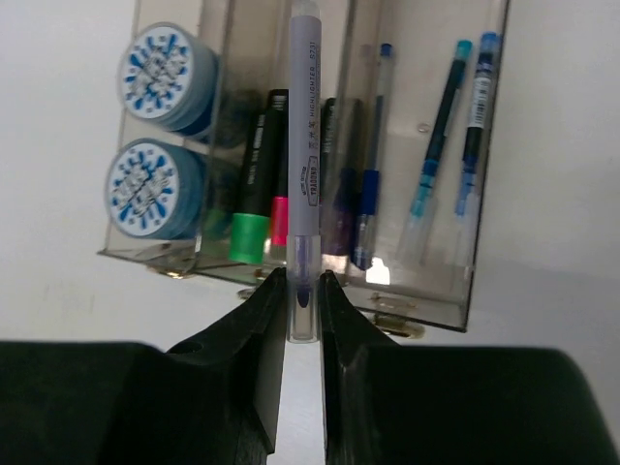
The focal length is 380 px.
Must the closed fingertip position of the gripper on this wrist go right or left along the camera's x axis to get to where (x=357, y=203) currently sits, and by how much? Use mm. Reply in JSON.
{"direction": "right", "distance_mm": 32}

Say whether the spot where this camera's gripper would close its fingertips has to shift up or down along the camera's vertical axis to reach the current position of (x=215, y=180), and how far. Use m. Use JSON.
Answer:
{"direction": "up", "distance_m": 0.051}

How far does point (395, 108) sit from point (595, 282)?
15.8 centimetres

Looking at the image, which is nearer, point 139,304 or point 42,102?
point 139,304

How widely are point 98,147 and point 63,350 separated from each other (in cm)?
38.0

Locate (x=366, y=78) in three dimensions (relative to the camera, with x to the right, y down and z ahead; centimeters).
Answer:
(3.2, -10.0, 25.1)

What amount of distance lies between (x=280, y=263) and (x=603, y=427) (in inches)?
9.64

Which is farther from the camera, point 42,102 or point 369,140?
point 42,102

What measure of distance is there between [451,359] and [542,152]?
23.2 centimetres

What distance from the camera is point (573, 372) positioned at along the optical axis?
0.033 metres

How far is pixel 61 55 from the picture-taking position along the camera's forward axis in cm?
37.9

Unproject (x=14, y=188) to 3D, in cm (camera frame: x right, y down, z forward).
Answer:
(-32.1, -4.4, 39.7)

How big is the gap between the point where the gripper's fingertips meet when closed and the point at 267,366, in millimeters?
64

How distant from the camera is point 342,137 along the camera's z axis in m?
0.230

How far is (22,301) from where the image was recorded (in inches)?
15.13

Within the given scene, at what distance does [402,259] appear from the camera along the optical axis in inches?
9.82

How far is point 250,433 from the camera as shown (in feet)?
0.226

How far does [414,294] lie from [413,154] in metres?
0.091

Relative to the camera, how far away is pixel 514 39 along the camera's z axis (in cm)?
23.1

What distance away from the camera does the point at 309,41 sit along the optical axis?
5.20 inches

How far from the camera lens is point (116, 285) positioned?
33.9 cm

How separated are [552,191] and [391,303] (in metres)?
0.115

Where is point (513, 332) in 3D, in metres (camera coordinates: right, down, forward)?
(0.116, 0.061, 0.224)

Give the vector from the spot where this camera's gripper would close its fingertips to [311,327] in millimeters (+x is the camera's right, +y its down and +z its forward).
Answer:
(3, 16, -14)

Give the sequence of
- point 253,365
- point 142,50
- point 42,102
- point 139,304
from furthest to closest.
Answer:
point 42,102
point 139,304
point 142,50
point 253,365

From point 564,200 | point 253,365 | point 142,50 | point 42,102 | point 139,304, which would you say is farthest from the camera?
point 42,102

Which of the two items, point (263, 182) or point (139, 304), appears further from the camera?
point (139, 304)
